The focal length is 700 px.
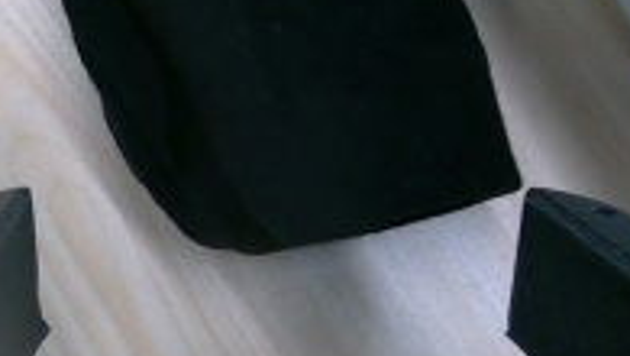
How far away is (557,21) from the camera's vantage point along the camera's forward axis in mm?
172

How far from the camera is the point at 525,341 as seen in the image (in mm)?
103

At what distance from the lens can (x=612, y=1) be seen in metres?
0.173

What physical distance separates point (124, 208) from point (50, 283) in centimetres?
2.3

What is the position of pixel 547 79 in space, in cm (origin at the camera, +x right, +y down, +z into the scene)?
(5.2, -2.2, 16.9)

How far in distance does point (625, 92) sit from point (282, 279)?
0.293 ft

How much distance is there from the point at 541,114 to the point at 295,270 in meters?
0.066

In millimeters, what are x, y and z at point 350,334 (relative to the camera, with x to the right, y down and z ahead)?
(7, 34, 155)

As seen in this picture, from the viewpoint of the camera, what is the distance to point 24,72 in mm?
153

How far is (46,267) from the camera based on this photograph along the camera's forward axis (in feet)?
0.487

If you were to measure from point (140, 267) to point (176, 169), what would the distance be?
0.094 feet

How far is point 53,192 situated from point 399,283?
79 millimetres

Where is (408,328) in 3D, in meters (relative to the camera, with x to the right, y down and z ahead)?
(0.020, 0.033, 0.157)

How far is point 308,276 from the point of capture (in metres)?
0.156

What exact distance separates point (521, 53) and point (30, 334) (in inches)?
4.93

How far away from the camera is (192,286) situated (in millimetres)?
152

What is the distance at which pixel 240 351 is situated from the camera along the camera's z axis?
0.152 metres

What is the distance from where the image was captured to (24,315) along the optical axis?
9.2 centimetres
